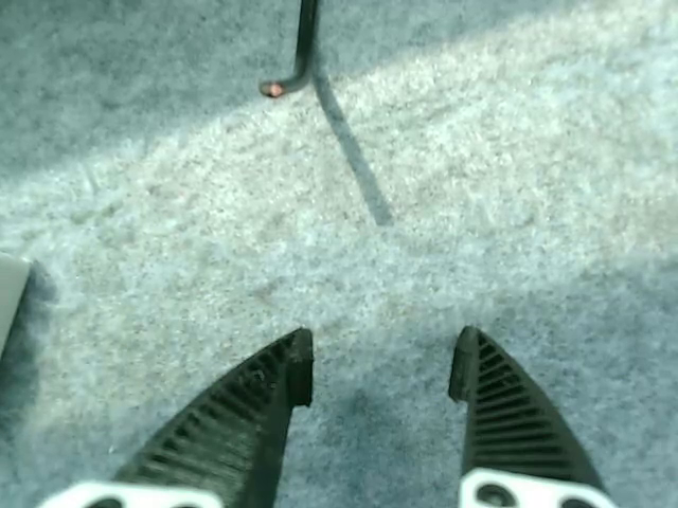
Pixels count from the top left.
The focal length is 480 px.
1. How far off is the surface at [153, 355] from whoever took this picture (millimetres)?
139 millimetres, roughly.
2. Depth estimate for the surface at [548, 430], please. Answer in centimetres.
Depth: 8.7 centimetres.
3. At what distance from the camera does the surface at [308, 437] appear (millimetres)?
Looks like 131 millimetres.
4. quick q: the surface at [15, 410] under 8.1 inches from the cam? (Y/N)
Y
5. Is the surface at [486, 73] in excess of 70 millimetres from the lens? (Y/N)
Y
